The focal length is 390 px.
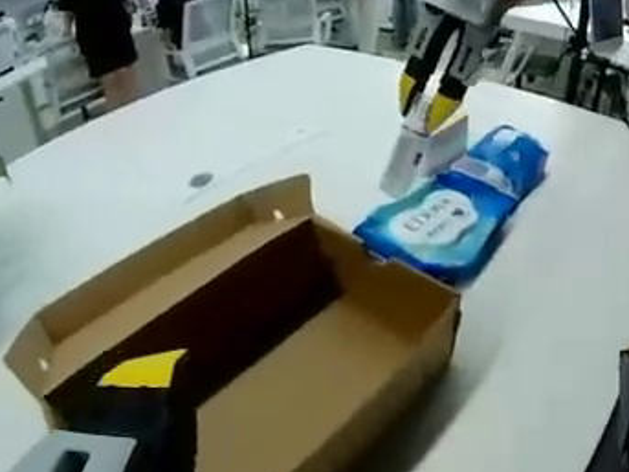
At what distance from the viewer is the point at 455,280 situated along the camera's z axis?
0.375 metres

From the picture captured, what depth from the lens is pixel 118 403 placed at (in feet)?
0.272

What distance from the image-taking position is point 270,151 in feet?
2.096

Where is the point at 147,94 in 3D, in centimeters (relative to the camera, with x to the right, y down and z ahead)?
(-134.1, -100.6, 266.0)

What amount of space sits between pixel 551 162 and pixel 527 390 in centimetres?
40.2

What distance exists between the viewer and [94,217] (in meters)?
0.551

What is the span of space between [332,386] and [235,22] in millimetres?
2800

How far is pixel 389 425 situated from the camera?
25.5cm

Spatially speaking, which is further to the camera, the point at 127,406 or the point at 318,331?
the point at 318,331

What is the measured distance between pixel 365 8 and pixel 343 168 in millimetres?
3775

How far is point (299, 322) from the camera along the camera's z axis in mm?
362

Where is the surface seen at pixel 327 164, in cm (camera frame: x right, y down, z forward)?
(1.9, -10.9, 58.8)

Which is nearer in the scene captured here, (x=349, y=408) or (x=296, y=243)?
(x=349, y=408)

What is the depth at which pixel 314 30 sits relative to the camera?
2801mm

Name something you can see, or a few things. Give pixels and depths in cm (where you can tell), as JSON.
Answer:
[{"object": "white table", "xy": [545, 355], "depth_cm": 28.7}, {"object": "clear plastic bottle", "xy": [411, 157]}, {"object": "brown cardboard shoe box", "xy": [332, 382], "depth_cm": 30.8}]

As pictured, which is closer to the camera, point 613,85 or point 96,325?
point 96,325

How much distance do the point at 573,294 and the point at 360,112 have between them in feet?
1.739

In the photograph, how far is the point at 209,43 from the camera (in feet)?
7.904
